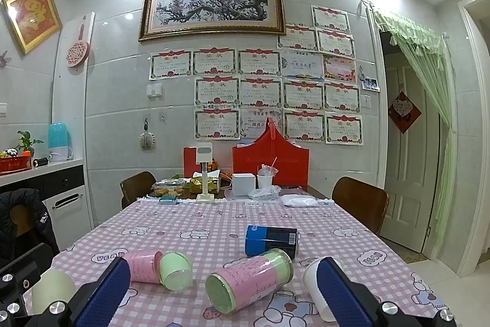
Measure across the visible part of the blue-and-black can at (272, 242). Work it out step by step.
Actual size ≈ 11.0 cm
Endpoints: (245, 240), (298, 244)
Size in the image = sqrt((298 - 245)^2 + (244 - 240)^2) = 53 px
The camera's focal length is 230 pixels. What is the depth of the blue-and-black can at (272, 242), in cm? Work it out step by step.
Depth = focal length * actual size / size in the image = 230 * 11.0 / 53 = 47.7 cm
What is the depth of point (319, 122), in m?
1.339
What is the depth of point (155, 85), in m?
1.354
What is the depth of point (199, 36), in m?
1.263
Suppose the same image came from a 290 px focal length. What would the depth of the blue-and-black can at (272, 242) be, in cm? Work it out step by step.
Depth = focal length * actual size / size in the image = 290 * 11.0 / 53 = 60.2 cm
